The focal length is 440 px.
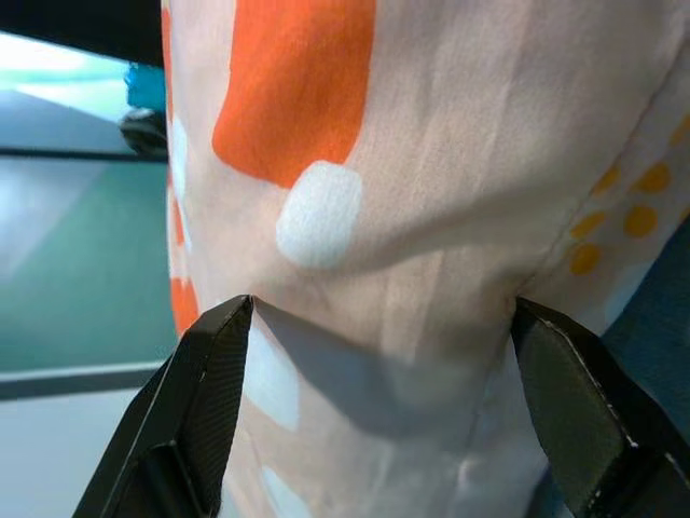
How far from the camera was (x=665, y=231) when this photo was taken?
98mm

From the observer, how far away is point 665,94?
75 millimetres

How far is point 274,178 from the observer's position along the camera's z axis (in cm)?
9.6

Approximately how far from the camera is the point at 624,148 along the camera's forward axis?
7.9 centimetres

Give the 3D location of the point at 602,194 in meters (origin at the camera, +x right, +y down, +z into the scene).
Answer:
(0.050, -0.012, 0.084)

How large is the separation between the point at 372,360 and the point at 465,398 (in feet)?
0.085

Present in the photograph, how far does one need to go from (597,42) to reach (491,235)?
3.6 centimetres

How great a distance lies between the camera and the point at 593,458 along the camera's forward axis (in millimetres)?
74

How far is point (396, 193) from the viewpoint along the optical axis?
0.081m

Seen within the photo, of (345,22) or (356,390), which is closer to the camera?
(345,22)

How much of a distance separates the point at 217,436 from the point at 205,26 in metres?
0.090

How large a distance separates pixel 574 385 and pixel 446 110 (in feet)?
0.182

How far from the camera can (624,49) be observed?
2.69 inches

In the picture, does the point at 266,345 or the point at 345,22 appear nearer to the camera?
the point at 345,22

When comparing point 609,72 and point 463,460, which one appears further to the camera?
point 463,460

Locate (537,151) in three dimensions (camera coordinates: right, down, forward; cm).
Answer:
(3.3, -1.8, 7.3)

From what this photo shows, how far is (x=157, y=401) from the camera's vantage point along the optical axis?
7.2 centimetres

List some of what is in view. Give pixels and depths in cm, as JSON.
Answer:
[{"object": "fabric", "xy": [367, 248], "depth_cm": 8.9}]
